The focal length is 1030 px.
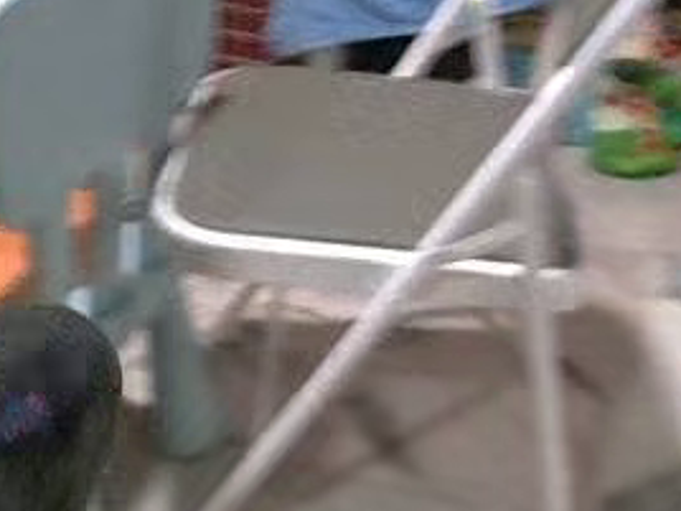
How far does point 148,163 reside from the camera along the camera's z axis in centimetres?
96.6

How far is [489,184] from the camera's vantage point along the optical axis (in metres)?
0.795

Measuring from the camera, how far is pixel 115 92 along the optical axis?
0.857 m

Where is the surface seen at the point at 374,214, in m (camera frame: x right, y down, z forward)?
(0.029, -0.034, 0.898)

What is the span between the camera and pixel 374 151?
99.5 centimetres

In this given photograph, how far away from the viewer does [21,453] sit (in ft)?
0.251

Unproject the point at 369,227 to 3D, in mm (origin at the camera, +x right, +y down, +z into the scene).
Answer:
(24, -22, 882)

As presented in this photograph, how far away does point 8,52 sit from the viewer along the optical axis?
0.695 m

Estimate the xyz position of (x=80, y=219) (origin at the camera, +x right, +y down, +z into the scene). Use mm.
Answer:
(-231, -30, 913)

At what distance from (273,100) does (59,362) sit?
101.2 cm

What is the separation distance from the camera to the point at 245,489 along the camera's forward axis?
0.966 m

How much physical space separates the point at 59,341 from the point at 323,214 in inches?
31.89

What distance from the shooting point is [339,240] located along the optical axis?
34.03 inches

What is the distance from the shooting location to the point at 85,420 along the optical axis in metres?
0.088
